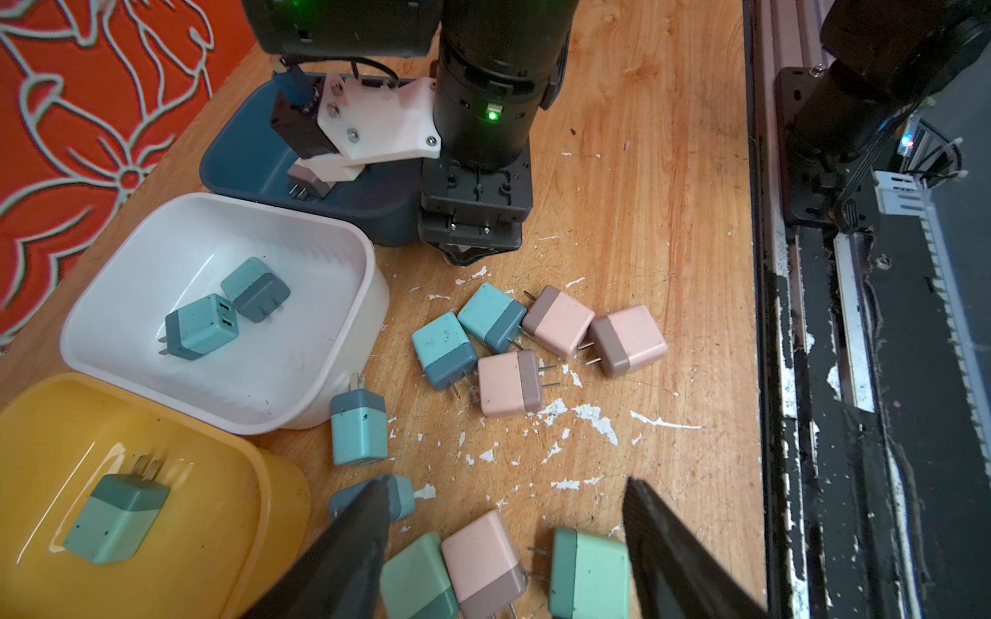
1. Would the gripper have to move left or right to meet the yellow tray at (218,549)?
Confirmed: left.
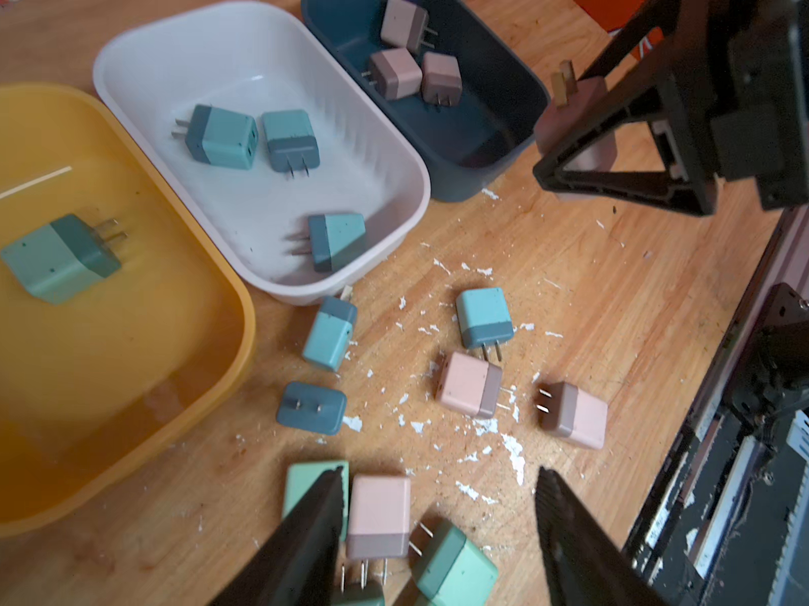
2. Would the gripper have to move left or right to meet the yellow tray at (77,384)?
Confirmed: left.
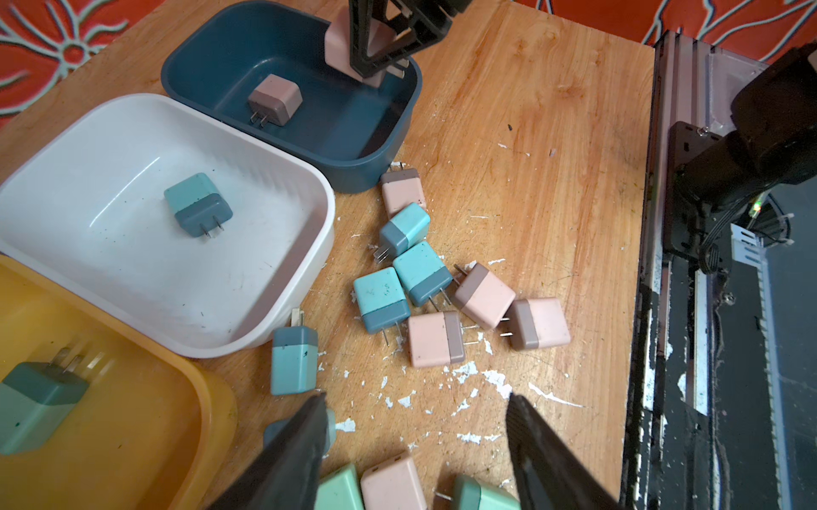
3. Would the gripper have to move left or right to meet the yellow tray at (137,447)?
Confirmed: left.
